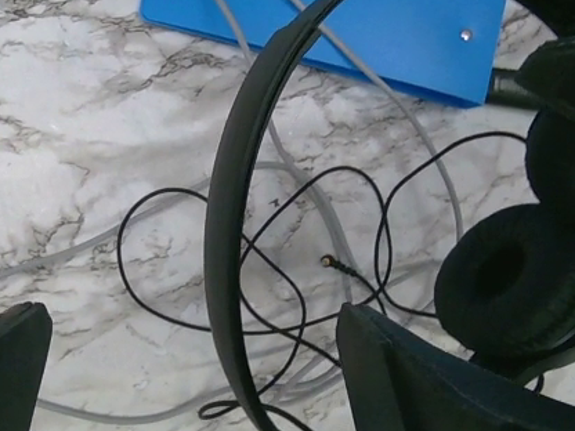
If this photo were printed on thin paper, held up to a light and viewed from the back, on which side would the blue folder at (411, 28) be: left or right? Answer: Left
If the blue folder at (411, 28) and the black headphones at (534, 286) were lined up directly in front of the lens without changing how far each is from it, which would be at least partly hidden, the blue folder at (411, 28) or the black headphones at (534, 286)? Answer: The blue folder
